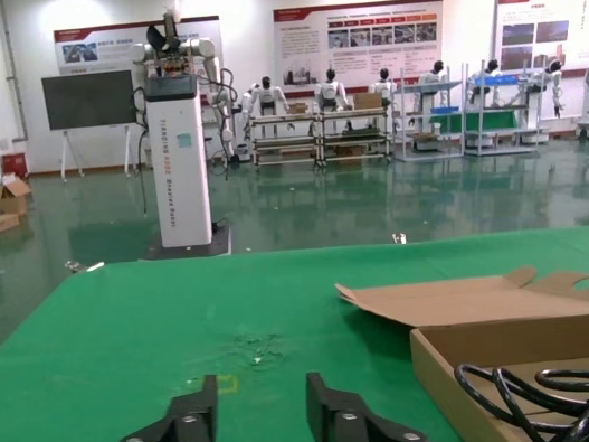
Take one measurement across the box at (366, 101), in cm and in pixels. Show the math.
Physical size ≈ 37.0 cm
Edges: (353, 101), (381, 101)
Size in the image = 381 - 353 = 28 px
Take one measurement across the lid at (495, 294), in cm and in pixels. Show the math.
Physical size ≈ 30.3 cm
Edges: (358, 305), (573, 289)
Size in the image = √((573 - 358)² + (305 - 289)²) = 216 px
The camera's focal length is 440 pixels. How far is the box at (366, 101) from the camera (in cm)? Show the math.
Depth = focal length · physical size / size in the image = 440 · 37.0 / 28 = 581.4 cm
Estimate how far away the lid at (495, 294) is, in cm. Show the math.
Depth = focal length · physical size / size in the image = 440 · 30.3 / 216 = 61.7 cm
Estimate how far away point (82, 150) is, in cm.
665.8
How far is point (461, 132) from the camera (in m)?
5.728
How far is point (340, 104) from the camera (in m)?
5.842
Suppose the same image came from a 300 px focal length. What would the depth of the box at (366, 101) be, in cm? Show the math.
Depth = focal length · physical size / size in the image = 300 · 37.0 / 28 = 396.4 cm
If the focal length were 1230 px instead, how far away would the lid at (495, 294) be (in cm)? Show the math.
Depth = focal length · physical size / size in the image = 1230 · 30.3 / 216 = 172.5 cm
